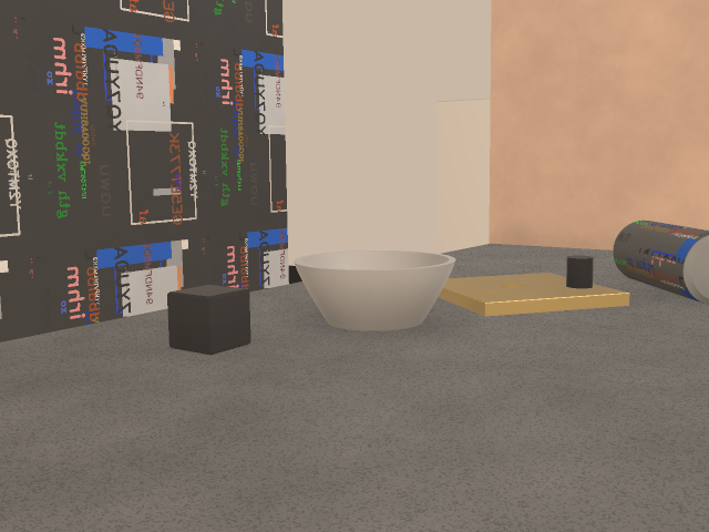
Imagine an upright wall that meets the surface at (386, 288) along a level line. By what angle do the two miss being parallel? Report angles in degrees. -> 26
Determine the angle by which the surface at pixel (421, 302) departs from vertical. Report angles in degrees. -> 30
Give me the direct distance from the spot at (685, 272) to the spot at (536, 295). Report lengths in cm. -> 10.8
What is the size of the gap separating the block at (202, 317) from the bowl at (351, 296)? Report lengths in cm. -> 4.7
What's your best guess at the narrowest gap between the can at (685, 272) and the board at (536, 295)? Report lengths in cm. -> 3.8
